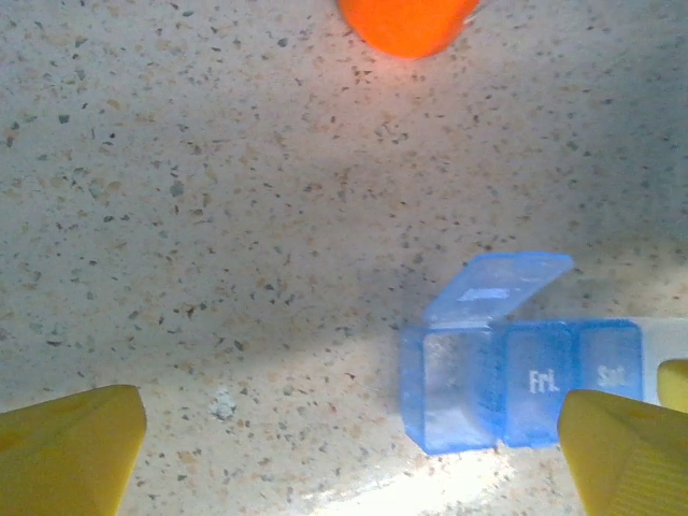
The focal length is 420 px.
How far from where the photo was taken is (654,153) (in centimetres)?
18.1

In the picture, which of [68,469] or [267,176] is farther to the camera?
[267,176]

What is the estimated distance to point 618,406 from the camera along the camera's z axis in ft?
0.258

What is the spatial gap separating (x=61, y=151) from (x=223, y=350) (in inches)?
3.12

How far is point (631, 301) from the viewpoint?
0.571 feet

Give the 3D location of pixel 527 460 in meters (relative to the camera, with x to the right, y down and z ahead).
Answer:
(0.070, 0.078, 0.158)

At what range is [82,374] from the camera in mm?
125

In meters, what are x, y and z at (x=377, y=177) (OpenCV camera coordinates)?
(0.012, -0.029, 0.151)

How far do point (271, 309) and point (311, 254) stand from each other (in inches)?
0.90

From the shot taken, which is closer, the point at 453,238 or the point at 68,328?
the point at 68,328

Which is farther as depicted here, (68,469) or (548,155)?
(548,155)

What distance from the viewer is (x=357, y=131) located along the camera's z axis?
0.150 meters

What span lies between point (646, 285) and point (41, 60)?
0.238 metres

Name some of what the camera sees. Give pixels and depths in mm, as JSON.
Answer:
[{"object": "blue translucent pill box", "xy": [522, 376], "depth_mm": 134}]

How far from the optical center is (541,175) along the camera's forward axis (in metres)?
0.167

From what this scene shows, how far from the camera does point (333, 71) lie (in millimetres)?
149

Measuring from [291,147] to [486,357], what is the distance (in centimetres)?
9.6

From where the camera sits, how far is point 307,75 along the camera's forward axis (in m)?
0.147
